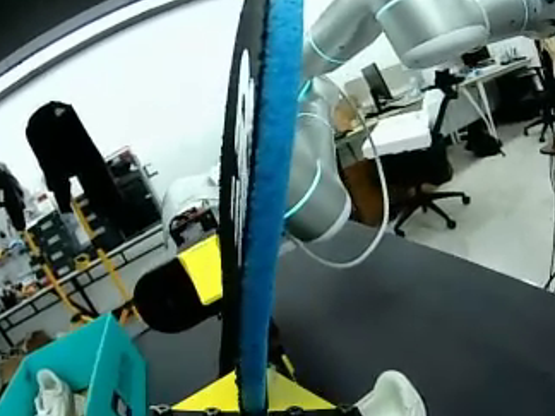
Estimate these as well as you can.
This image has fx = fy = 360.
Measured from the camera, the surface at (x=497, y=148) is 3.09 m away.
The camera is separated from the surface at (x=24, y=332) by 2.85 m.
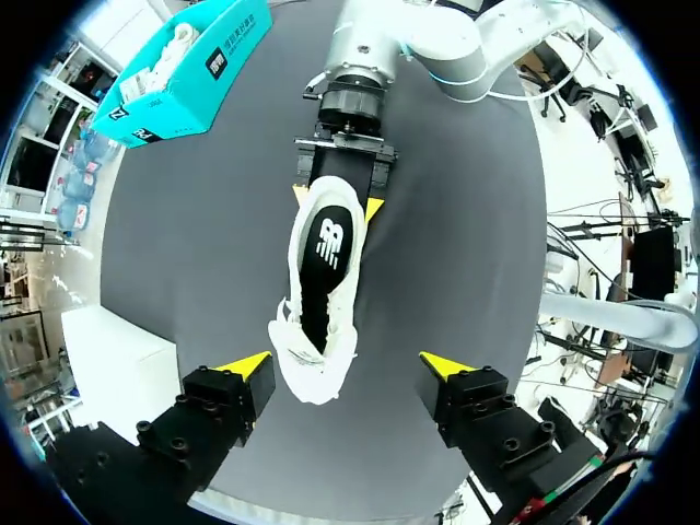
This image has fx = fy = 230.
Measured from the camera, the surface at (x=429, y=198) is 0.33 m away.
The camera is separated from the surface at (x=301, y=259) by 0.28 m.
